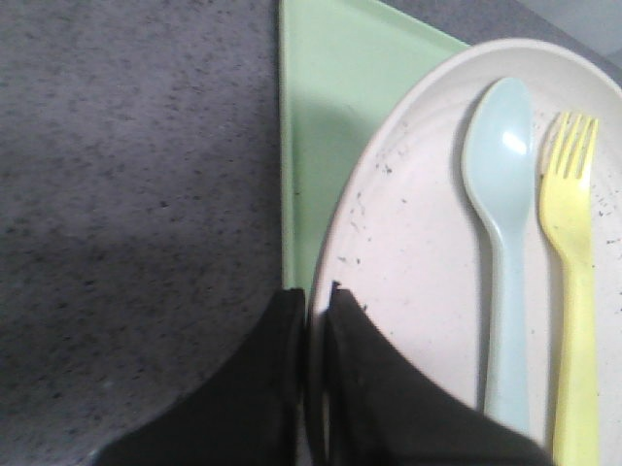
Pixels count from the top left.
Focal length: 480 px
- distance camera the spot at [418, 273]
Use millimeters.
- Approximately 155 mm.
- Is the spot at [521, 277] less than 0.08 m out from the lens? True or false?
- False.
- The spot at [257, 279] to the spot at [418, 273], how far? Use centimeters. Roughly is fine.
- Approximately 11 cm.
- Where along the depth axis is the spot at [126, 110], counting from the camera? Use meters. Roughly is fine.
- Approximately 0.23 m.
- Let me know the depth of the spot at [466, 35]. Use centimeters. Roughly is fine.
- Approximately 44 cm.
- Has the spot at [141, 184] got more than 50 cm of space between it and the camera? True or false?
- False.
